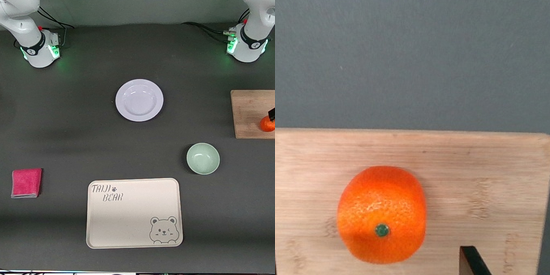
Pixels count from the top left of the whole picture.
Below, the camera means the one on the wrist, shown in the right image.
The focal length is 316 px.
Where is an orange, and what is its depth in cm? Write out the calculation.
Pixel: (380, 215)
Opposite edges: (381, 166), (381, 264)
Size in pixels = 264 - 166 = 98 px
Physical size ≈ 7.0 cm
Depth = focal length * physical size / size in pixels = 316 * 7.0 / 98 = 22.6 cm
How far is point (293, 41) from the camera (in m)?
0.245
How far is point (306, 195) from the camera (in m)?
0.263
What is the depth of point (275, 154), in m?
0.255
